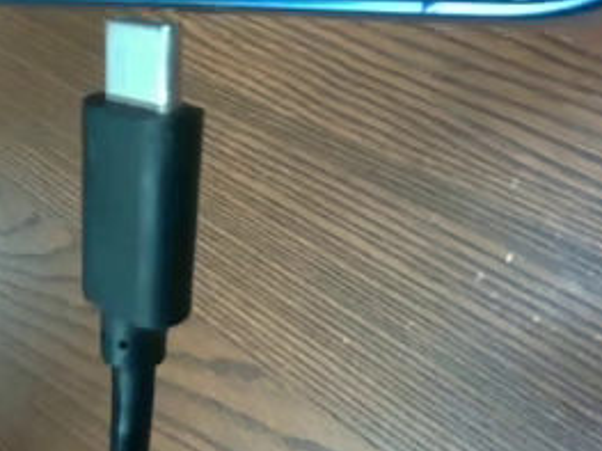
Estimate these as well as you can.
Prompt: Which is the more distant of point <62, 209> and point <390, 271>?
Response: Point <62, 209>

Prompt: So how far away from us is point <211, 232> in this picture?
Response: 300 mm

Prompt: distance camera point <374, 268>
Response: 267 mm

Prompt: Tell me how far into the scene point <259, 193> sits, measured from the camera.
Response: 289 mm

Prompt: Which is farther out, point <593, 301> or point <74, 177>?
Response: Point <74, 177>

